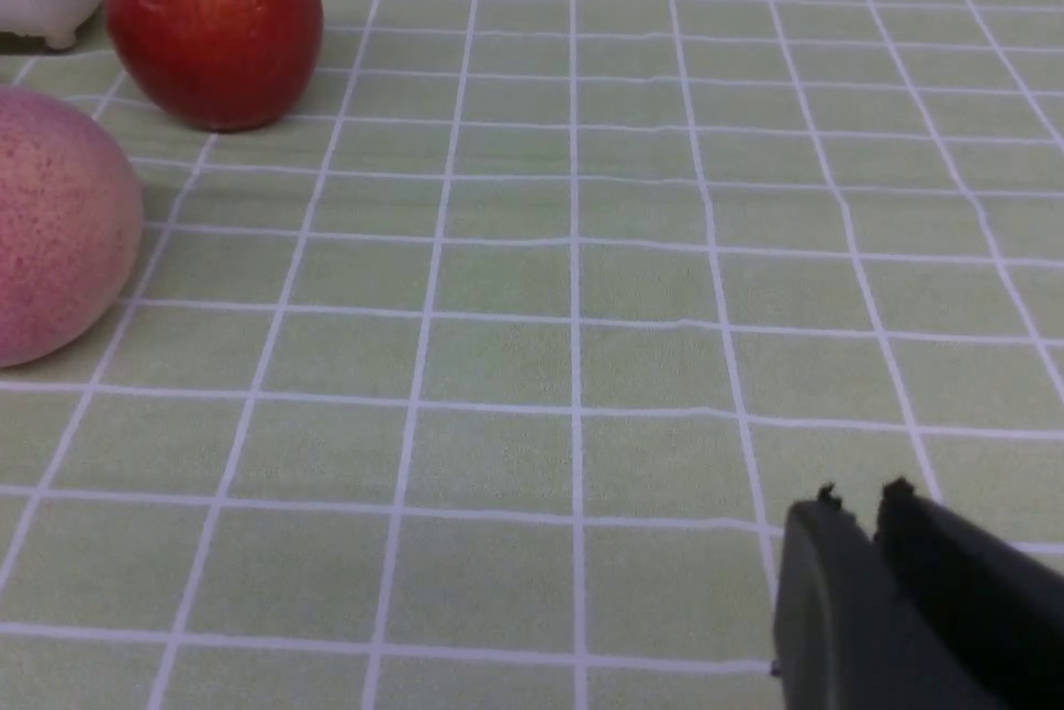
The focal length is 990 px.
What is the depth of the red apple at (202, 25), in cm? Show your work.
Actual span ≈ 7.8 cm
Edge pixels: (107, 25), (322, 25)
Span in pixels = 322 - 107 = 215 px
Depth = focal length · actual span / span in pixels = 990 · 7.8 / 215 = 35.9 cm
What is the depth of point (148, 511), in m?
0.265
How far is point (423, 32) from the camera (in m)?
0.465
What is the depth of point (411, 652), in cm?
23.4
